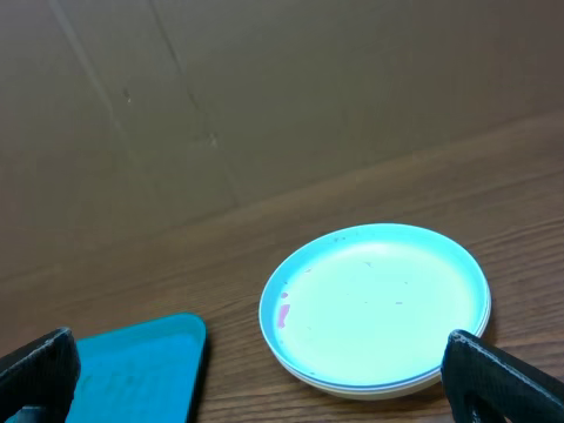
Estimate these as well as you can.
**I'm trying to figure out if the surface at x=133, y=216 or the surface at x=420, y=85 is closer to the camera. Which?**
The surface at x=420, y=85

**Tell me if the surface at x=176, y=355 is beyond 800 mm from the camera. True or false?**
False

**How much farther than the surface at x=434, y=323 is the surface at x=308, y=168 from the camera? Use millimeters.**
320 mm

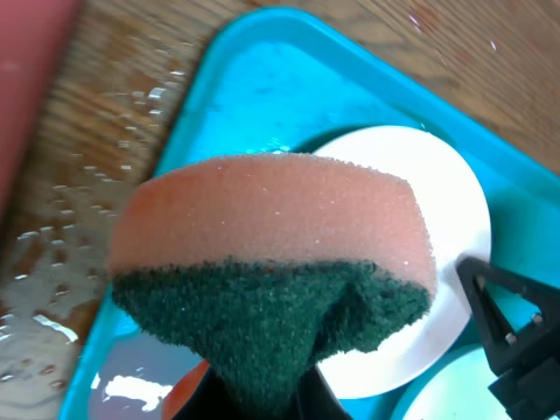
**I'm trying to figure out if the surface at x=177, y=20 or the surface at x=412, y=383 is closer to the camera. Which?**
The surface at x=177, y=20

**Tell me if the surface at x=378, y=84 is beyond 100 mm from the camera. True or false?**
True

